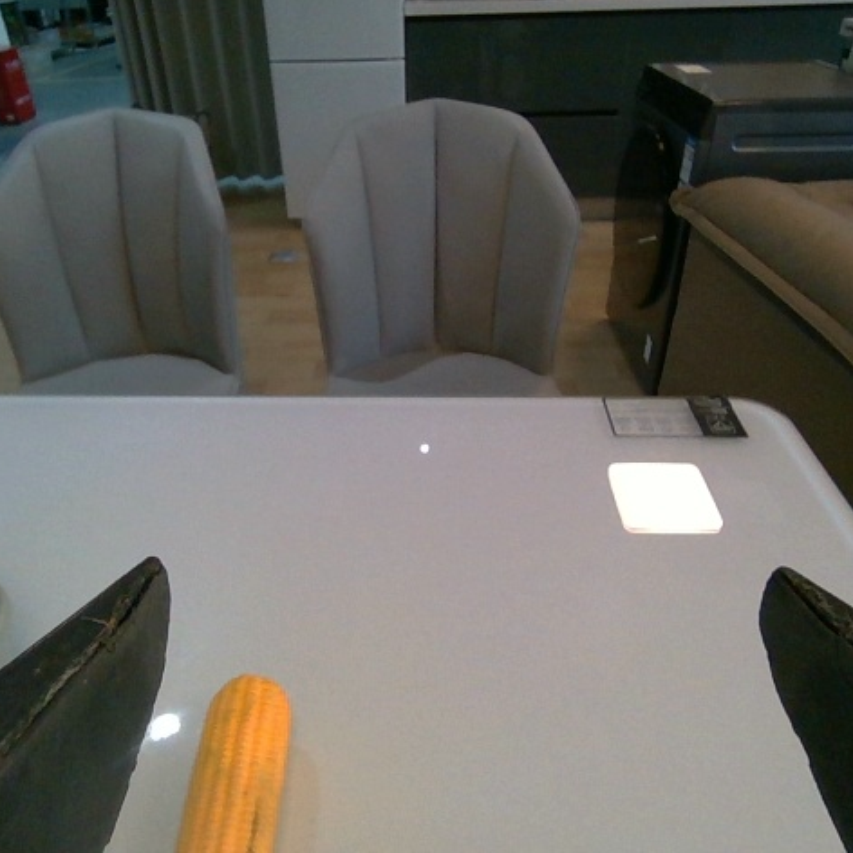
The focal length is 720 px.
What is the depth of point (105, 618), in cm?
8.4
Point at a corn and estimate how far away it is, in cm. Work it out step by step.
Position in the image: (237, 772)
Edge pixels: (195, 760), (282, 774)
Apparent span = √((282 − 195)² + (774 − 760)²) = 88 px
Real span ≈ 4.7 cm
Depth = focal length × real span ÷ apparent span = 720 × 4.7 ÷ 88 = 38.5 cm
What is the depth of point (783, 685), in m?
0.10
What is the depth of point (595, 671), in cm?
50.0
